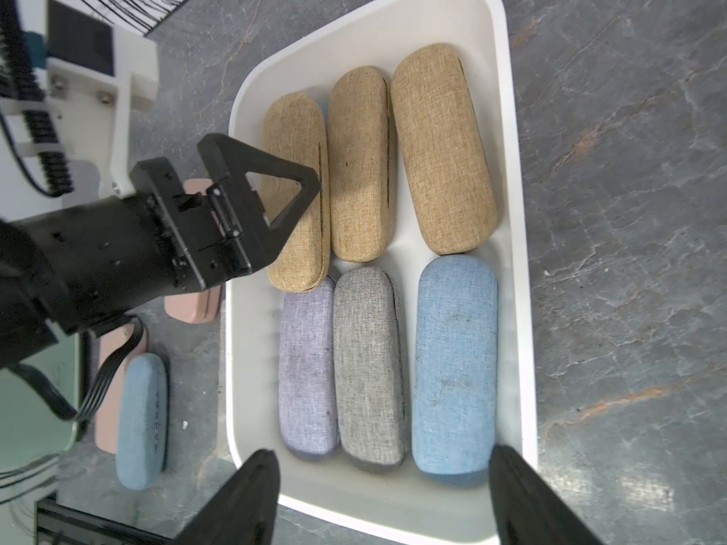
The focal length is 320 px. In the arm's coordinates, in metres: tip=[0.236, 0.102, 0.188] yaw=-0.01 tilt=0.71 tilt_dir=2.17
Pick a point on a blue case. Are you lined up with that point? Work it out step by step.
Blue case: at (454, 396)
Where the gripper would land, going straight down: (477, 381)
Gap right in the picture ≈ -0.016 m
Gap up in the picture ≈ -0.011 m
Picture right, in the arm's axes = (cos(yaw), sin(yaw)) = (cos(-0.01), sin(-0.01)) = (1.000, -0.010)
Picture up, in the arm's axes = (-sin(yaw), cos(yaw)) = (0.010, 1.000)
Move = gap right × picture right + gap up × picture up = -0.016 × (1.000, -0.010) + (-0.011) × (0.010, 1.000) = (-0.016, -0.011) m
Target = tip + move = (0.236, 0.102) + (-0.016, -0.011) = (0.220, 0.091) m
Distance to move = √((-0.016)² + (-0.011)²) = 0.019 m
Lined up (within 0.02 m)? 0.019 < 0.02, so yes
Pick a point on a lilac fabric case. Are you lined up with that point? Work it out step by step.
Lilac fabric case: at (309, 430)
Where the gripper would land, going straight down: (477, 381)
Gap right in the picture ≈ -0.144 m
Gap up in the picture ≈ -0.050 m
Picture right, in the arm's axes = (cos(yaw), sin(yaw)) = (cos(-0.01), sin(-0.01)) = (1.000, -0.010)
Picture up, in the arm's axes = (-sin(yaw), cos(yaw)) = (0.010, 1.000)
Move = gap right × picture right + gap up × picture up = -0.144 × (1.000, -0.010) + (-0.050) × (0.010, 1.000) = (-0.144, -0.049) m
Target = tip + move = (0.236, 0.102) + (-0.144, -0.049) = (0.092, 0.053) m
Distance to move = √((-0.144)² + (-0.049)²) = 0.152 m
Lined up (within 0.02 m)? 0.152 ≥ 0.02, so no
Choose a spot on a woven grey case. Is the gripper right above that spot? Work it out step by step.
Woven grey case: at (366, 322)
Where the gripper would land, going straight down: (477, 381)
Gap right in the picture ≈ -0.085 m
Gap up in the picture ≈ 0.038 m
Picture right, in the arm's axes = (cos(yaw), sin(yaw)) = (cos(-0.01), sin(-0.01)) = (1.000, -0.010)
Picture up, in the arm's axes = (-sin(yaw), cos(yaw)) = (0.010, 1.000)
Move = gap right × picture right + gap up × picture up = -0.085 × (1.000, -0.010) + 0.038 × (0.010, 1.000) = (-0.085, 0.039) m
Target = tip + move = (0.236, 0.102) + (-0.085, 0.039) = (0.151, 0.141) m
Distance to move = √((-0.085)² + 0.039²) = 0.094 m
Lined up (within 0.02 m)? 0.094 ≥ 0.02, so no
